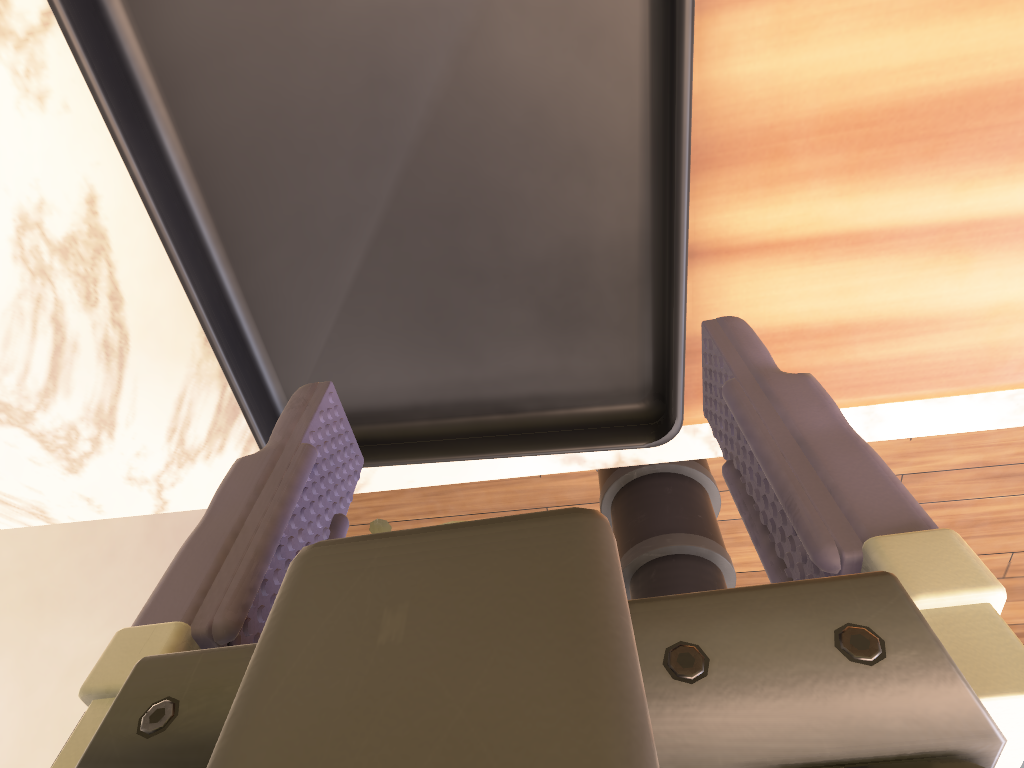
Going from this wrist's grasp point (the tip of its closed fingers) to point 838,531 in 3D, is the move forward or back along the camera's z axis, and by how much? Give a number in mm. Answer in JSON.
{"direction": "back", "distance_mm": 72}

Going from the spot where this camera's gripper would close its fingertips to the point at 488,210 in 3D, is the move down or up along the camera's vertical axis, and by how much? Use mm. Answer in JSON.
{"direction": "up", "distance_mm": 73}

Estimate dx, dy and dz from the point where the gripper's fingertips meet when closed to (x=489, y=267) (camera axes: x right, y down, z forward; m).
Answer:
(-0.012, -0.052, 0.093)

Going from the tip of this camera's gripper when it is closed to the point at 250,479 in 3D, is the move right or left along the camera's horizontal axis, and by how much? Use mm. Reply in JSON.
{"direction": "left", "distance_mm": 56}

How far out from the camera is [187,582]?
10.1cm

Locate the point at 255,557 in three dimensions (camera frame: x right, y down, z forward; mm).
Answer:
(-45, 31, 105)

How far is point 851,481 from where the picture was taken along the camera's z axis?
92 millimetres

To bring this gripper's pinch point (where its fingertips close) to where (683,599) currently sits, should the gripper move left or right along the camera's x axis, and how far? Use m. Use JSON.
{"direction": "right", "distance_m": 0.018}

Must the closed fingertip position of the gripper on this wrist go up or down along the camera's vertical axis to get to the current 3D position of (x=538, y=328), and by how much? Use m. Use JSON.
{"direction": "up", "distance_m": 0.028}

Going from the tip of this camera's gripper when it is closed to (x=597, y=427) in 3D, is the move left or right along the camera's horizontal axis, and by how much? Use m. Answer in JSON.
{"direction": "right", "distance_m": 0.039}

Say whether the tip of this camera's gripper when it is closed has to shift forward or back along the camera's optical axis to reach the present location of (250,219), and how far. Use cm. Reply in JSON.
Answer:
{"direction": "forward", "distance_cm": 8.7}

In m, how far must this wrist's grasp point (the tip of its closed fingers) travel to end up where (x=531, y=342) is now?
0.114

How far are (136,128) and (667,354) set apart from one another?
0.224 meters

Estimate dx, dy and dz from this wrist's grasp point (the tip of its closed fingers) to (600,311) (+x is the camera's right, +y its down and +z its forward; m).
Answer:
(0.037, -0.035, 0.102)

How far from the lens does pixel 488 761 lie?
0.124 feet

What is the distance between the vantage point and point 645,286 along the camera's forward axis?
252 millimetres

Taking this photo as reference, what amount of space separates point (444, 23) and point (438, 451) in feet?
0.577

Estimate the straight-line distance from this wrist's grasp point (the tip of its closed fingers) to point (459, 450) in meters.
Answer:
0.130

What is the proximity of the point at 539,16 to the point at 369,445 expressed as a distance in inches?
7.82

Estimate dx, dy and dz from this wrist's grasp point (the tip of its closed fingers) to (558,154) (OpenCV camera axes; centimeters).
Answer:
(1.5, -9.0, 6.7)
